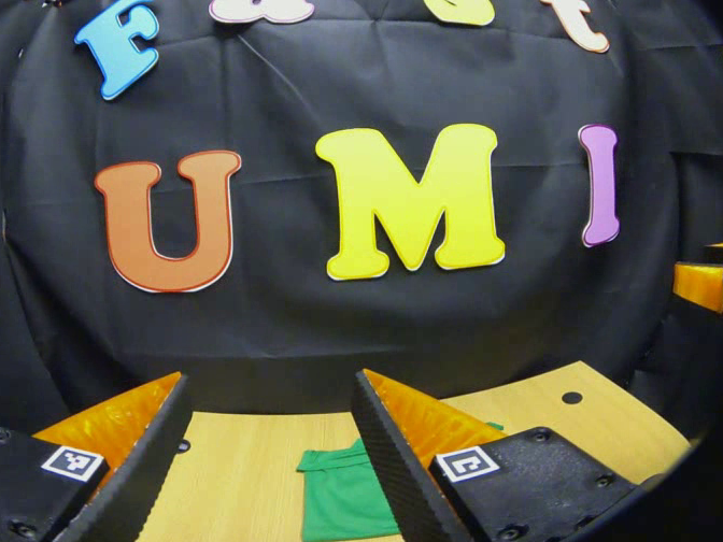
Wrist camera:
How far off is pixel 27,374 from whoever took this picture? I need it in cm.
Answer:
44.7
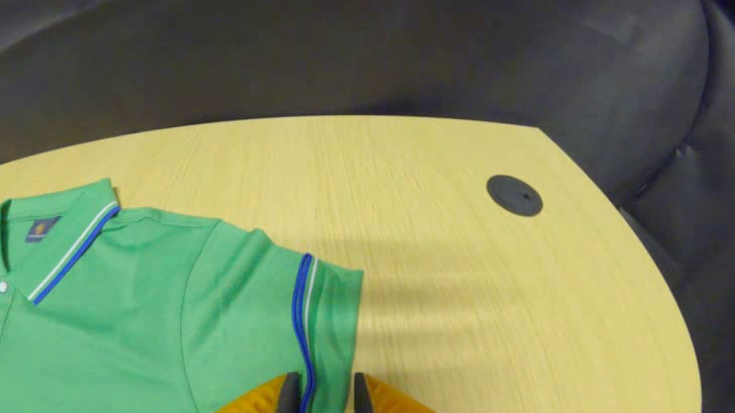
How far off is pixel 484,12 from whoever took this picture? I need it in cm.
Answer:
26.1
